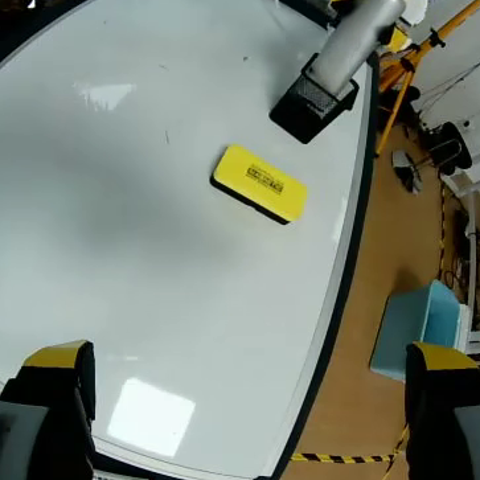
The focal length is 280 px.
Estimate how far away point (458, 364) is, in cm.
6.2
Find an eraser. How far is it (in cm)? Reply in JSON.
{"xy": [258, 184], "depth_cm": 30.6}
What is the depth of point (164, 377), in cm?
23.2
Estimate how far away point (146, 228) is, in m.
0.27
